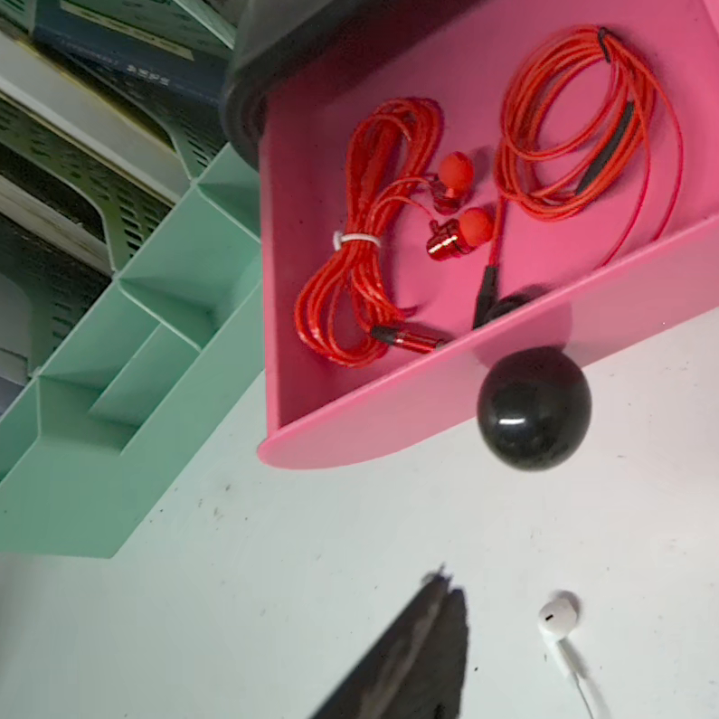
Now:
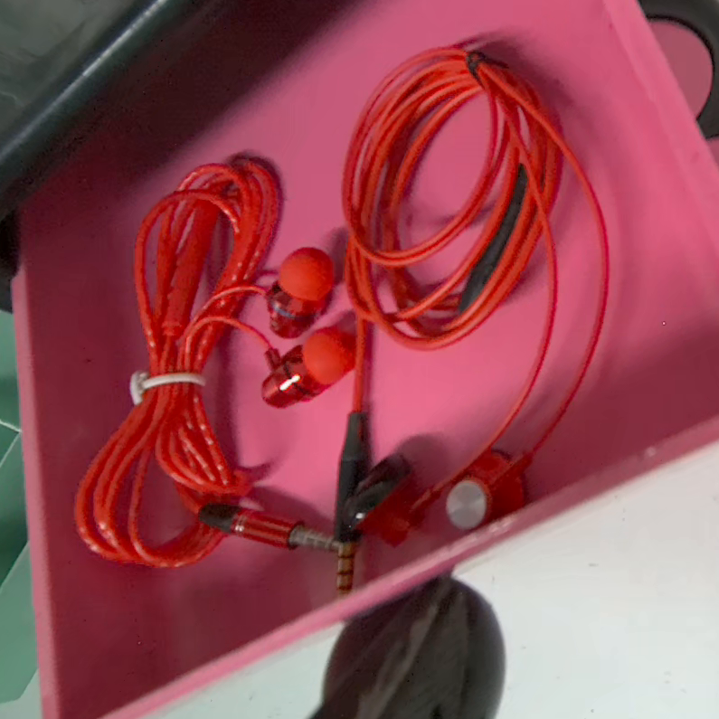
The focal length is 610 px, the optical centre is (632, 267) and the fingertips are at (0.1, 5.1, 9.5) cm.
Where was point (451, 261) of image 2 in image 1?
[569, 165]
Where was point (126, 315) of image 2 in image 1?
[325, 194]
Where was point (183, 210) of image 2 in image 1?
[374, 124]
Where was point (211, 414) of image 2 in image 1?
[380, 270]
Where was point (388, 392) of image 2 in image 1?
[513, 255]
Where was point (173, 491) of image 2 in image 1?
[354, 314]
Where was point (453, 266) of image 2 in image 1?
[570, 168]
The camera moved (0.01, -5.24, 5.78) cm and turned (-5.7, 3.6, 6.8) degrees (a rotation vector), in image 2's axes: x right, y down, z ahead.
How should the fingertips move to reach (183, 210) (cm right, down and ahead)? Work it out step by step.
In image 1: (374, 124)
Lens distortion: small, but non-square pixels can throw off triangulation
Estimated depth ~ 16.9 cm
Right of the camera = (x - centre x) * depth / focal length = (183 - 632) * 16.9 / 610 = -12.4 cm
Down from the camera = (y - centre y) * depth / focal length = (210 - 267) * 16.9 / 610 = -1.6 cm
Offset = (right, down, depth) - fingertips = (-12.4, -1.6, 16.9) - (0.1, 5.1, 9.5) = (-12.5, -6.7, 7.4) cm
Would closing now pinch that exact spot? no
